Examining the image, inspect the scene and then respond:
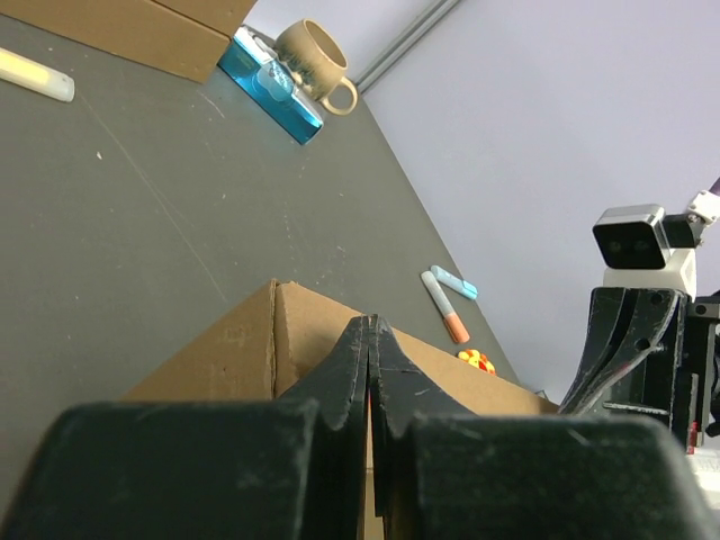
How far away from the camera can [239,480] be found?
31 mm

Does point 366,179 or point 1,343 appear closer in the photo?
point 1,343

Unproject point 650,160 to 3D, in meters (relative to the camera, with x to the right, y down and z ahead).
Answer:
(0.443, -0.171, 0.675)

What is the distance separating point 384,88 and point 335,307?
874 millimetres

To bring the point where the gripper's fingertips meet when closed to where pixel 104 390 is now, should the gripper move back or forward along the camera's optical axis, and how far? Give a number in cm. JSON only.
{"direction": "forward", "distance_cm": 11.3}

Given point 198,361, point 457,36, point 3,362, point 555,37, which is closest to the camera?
point 198,361

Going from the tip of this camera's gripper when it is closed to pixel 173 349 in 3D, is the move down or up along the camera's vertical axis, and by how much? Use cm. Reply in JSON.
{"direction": "down", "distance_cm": 3.7}

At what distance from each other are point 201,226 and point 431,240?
0.470 meters

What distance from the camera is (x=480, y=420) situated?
0.033 metres

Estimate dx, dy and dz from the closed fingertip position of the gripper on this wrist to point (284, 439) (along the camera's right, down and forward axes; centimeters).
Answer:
(-0.7, -0.6, -11.6)

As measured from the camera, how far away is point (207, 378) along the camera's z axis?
146 mm

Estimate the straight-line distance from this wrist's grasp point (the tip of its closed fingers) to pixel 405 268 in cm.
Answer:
50.2

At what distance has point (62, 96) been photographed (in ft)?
1.110

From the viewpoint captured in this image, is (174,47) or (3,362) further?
(174,47)

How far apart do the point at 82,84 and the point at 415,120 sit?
25.61 inches

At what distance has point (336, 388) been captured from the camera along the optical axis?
8.7cm

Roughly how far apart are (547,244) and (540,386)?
252mm

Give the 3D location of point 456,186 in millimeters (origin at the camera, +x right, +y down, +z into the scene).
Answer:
(176, -164, 855)

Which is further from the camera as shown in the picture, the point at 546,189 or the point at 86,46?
the point at 546,189

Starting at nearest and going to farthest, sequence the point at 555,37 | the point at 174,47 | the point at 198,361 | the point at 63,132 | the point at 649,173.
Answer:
the point at 198,361 → the point at 63,132 → the point at 174,47 → the point at 649,173 → the point at 555,37

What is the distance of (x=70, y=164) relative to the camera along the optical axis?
321mm

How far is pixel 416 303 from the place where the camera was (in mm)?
618

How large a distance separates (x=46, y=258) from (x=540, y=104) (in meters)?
0.759

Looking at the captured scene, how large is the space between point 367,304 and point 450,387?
333 millimetres

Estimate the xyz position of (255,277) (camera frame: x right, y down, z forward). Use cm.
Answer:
(-10.2, 0.6, 40.7)

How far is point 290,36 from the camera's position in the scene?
584 mm

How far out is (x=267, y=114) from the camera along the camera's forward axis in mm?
574
